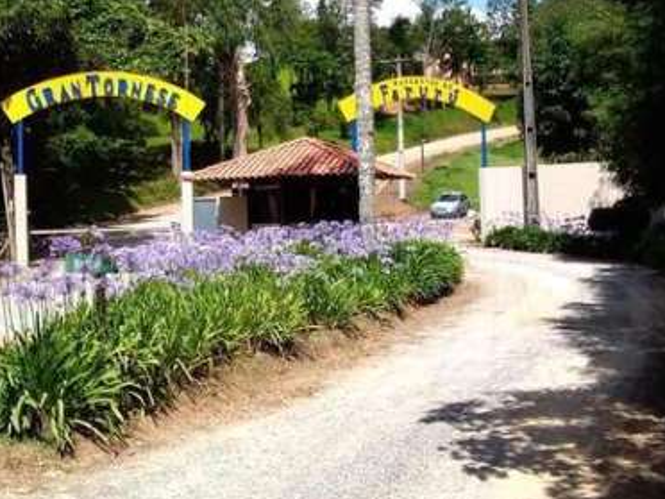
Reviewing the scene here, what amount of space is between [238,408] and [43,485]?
2629 millimetres

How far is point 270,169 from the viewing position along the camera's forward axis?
2679cm

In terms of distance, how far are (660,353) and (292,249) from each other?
15.7ft

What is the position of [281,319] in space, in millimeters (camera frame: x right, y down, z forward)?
(-563, 766, 10665)

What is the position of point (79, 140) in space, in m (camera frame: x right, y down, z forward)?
(-11.17, -4.81, 42.04)

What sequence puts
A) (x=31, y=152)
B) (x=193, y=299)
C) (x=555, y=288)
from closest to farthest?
(x=193, y=299) → (x=555, y=288) → (x=31, y=152)

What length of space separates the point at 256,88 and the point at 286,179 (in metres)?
28.5

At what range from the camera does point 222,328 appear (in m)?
9.53

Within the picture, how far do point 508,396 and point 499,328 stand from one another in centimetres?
496

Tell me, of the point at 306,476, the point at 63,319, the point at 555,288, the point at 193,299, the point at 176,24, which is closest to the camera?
the point at 306,476

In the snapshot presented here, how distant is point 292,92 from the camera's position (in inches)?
2926

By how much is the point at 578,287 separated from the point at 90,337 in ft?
47.2

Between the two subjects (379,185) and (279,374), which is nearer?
(279,374)

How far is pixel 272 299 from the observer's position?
426 inches

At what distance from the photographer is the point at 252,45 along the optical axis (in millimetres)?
45703

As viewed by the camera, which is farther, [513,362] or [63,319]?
[513,362]

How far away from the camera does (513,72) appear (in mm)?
73848

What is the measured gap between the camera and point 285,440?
25.8 ft

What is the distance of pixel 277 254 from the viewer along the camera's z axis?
12212mm

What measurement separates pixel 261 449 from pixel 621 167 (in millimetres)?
8754

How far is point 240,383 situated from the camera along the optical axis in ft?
31.1

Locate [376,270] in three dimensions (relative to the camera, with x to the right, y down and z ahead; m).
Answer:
(0.66, 0.32, 14.50)

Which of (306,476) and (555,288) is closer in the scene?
(306,476)
